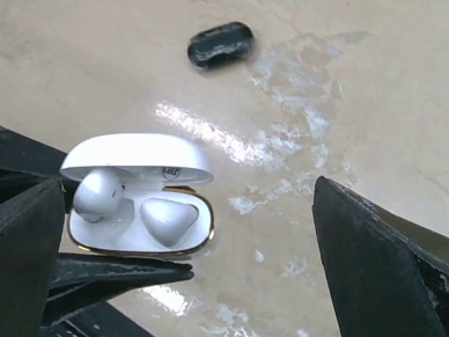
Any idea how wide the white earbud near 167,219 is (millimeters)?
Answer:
approx. 17 millimeters
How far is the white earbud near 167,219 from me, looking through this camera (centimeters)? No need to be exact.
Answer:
approx. 15 centimeters
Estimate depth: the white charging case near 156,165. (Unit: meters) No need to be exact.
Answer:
approx. 0.14 meters
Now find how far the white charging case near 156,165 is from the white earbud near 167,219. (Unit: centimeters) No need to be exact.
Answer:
approx. 2 centimeters
